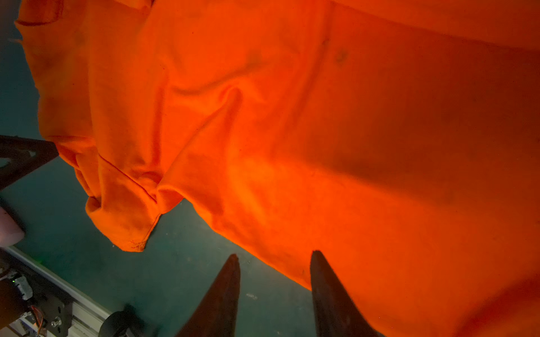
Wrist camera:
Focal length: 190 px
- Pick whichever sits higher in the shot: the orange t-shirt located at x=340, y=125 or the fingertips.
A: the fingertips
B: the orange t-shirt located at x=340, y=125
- B
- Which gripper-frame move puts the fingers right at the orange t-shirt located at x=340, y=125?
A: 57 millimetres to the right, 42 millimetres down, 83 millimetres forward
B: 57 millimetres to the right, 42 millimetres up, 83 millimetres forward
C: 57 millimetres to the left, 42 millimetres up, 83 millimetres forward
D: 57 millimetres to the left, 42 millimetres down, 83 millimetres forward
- B
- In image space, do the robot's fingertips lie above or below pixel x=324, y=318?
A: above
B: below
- A
